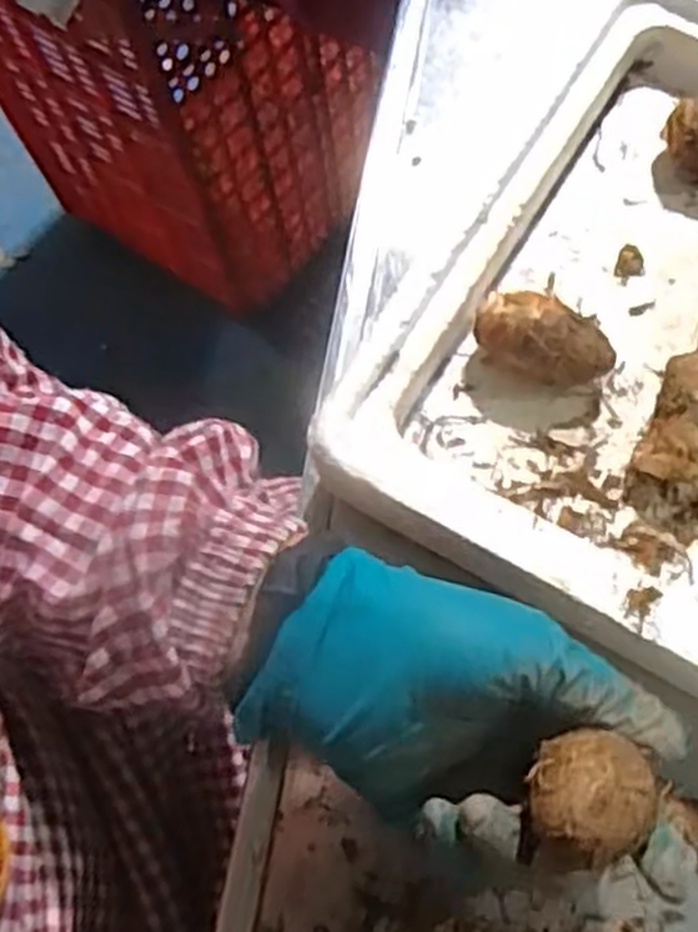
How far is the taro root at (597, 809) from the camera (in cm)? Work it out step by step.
Opposite edges: (588, 728), (588, 870)
Real size ~ 4.0 cm
Apparent size = 870 - 728 = 142 px
Focal length ~ 960 px
Depth = focal length * real size / apparent size = 960 * 4.0 / 142 = 27.0 cm
